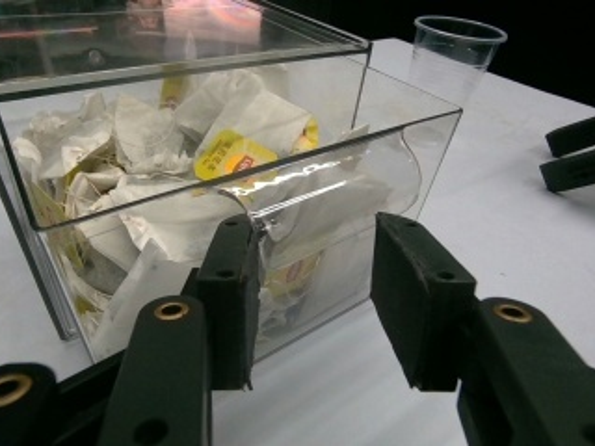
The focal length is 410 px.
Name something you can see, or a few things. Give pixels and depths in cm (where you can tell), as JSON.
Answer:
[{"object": "box", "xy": [190, 177]}, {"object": "cup", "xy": [452, 56], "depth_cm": 31.5}]

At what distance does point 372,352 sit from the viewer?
189 millimetres

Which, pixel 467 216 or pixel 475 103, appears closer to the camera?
pixel 467 216

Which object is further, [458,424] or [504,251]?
[504,251]

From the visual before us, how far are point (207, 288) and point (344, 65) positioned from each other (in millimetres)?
153

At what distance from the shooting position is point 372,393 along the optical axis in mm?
174

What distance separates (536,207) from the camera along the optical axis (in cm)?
30.6

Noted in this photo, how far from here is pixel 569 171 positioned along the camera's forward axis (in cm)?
30.8

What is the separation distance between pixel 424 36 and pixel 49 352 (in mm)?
331

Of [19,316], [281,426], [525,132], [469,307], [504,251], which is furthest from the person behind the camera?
[525,132]

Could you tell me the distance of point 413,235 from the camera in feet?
0.301

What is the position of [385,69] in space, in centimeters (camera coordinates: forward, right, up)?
(53.5, 11.5, 20.1)

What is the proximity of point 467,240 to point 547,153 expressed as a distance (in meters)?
0.188

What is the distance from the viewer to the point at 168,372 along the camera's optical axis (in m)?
0.055

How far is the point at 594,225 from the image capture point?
29.5 centimetres

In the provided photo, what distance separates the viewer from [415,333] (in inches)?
3.14

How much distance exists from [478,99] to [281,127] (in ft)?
1.204

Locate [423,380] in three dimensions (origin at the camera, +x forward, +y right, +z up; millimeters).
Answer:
(79, 24, -31)
